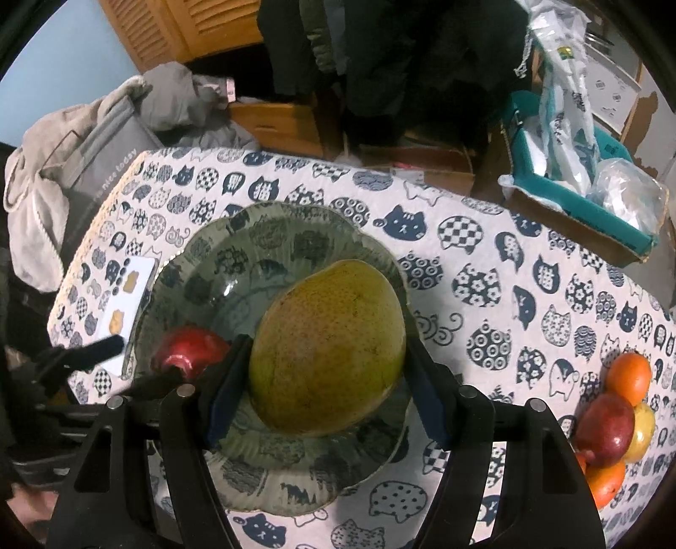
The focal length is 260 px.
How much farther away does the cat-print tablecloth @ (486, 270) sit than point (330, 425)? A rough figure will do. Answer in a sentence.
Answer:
Depth difference is 4 inches.
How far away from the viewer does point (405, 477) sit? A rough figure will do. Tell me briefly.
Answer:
5 inches from the camera.
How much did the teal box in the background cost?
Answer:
The photo can't tell me that.
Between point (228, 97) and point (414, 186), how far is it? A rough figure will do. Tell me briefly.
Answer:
Estimated: 30 inches.
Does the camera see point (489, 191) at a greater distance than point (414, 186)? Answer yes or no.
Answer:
yes
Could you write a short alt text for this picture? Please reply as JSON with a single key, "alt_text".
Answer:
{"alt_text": "A black gripper holds a large yellow-green fruit above a glass dish on a table with a patterned cloth."}
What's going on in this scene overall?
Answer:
A black two-fingered gripper is holding a big yellow-green fruit, possibly a mango, over a glass dish with a red fruit in it. The table is covered with a white cloth printed with dark cats, and more fruit sits off to the right. Behind the table are clothes, wooden furniture and a teal box with plastic bags.
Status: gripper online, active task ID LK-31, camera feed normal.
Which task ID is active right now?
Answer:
LK-31
